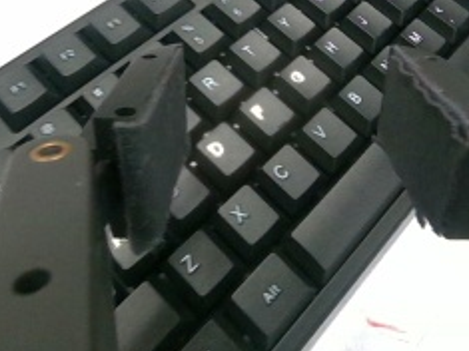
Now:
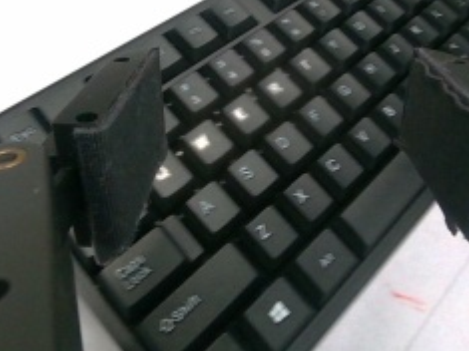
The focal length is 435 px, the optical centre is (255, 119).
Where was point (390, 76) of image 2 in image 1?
[358, 53]
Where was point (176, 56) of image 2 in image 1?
[90, 56]
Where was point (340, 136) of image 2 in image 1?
[294, 134]
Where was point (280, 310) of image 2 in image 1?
out of view
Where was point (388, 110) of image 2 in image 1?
[353, 97]
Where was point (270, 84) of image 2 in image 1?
[204, 79]
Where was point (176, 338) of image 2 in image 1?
out of view
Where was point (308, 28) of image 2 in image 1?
[253, 6]
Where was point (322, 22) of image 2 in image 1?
out of view
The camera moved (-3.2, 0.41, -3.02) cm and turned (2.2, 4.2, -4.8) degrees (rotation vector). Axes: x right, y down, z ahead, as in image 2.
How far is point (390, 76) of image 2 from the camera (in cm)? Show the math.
Same point in image 1: (358, 53)
Lens distortion: small
Without the rotation = (358, 53) rotated by (-2.2, -4.2, 4.8) degrees = (329, 78)
Shift in x = 329 - 390 = -61 px
Pixels from centre = 329 - 255 = 74 px
Depth = (focal length * move right - pixels from centre * move ahead) / shift = (435 * (-3.2) - 74 * (-3.02)) / (-61) = (-1392 - (-223.48)) / (-61) = -1168.52 / (-61) = 19.2 cm
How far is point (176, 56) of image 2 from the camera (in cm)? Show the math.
Same point in image 1: (90, 56)
Lens distortion: small
Without the rotation = (90, 56) rotated by (-2.2, -4.2, 4.8) degrees = (59, 56)
Shift in x = 59 - 176 = -117 px
Pixels from centre = 59 - 255 = -196 px
Depth = (focal length * move right - pixels from centre * move ahead) / shift = (435 * (-3.2) - (-196) * (-3.02)) / (-117) = (-1392 - 591.92) / (-117) = -1983.92 / (-117) = 17.0 cm
